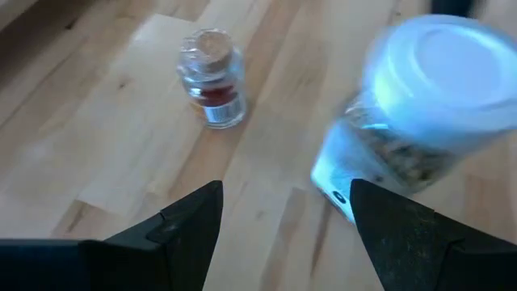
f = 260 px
1. Seen from the camera, does the spice jar seen at (211, 65) have to move closer or farther to get over to the white round lid seen at (442, 81)?
A) closer
B) farther
A)
2. Would moving right or moving left take the gripper away from the spice jar seen at (211, 65)?
A) right
B) left
A)
3. Looking at this image, is the spice jar seen at (211, 65) placed to the right or the left of the white round lid seen at (442, 81)?
A) right
B) left
B)
